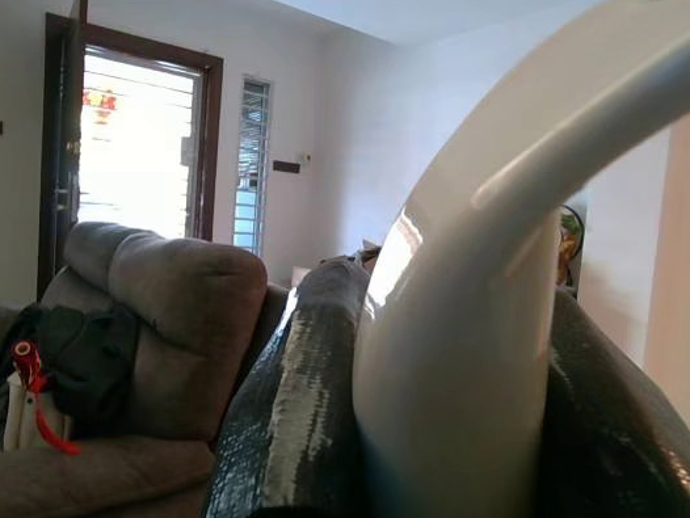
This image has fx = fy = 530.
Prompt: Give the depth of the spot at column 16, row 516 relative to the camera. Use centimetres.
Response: about 82.0 centimeters

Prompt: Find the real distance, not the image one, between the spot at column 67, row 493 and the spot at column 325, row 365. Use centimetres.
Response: about 98.4 centimeters

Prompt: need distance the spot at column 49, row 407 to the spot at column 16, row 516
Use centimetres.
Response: about 25.2 centimeters

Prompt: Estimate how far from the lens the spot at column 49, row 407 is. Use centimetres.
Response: about 103.6 centimeters

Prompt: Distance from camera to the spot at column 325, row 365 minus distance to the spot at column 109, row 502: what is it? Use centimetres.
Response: about -82.4 centimeters

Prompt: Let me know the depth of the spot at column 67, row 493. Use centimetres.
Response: about 85.7 centimeters

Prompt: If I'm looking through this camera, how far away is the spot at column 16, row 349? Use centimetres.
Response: about 85.9 centimeters

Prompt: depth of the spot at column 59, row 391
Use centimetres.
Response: about 96.6 centimeters

